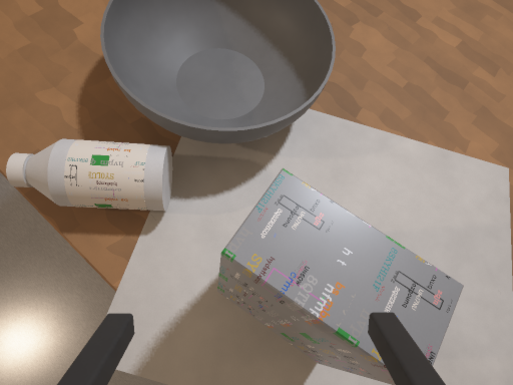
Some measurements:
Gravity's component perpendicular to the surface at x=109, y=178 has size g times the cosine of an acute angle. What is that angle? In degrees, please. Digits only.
30
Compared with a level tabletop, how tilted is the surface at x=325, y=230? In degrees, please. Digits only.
0
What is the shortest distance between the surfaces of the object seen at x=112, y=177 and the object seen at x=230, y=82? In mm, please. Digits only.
13
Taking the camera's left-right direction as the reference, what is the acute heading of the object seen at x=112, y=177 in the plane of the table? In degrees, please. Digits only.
1
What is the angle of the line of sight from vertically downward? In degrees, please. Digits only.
23
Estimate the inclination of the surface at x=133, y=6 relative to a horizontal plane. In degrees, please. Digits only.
73
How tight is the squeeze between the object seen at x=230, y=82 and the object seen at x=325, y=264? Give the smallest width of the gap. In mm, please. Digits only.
80
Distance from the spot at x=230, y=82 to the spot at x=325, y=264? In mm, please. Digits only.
294
